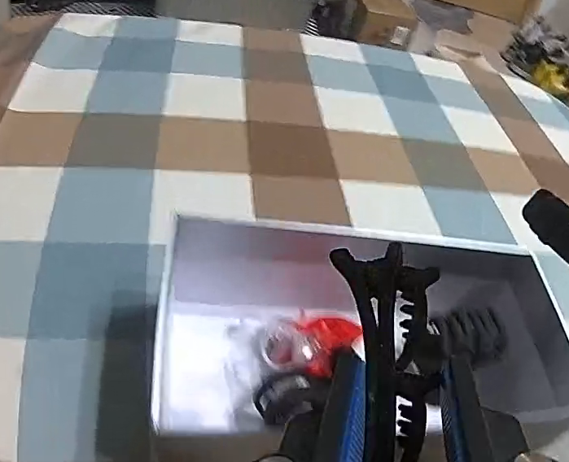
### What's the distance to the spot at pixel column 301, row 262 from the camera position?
234 millimeters

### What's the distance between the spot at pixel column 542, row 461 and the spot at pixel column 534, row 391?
172 millimeters

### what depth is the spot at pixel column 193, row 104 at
381 millimeters

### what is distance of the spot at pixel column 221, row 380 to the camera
228 millimeters

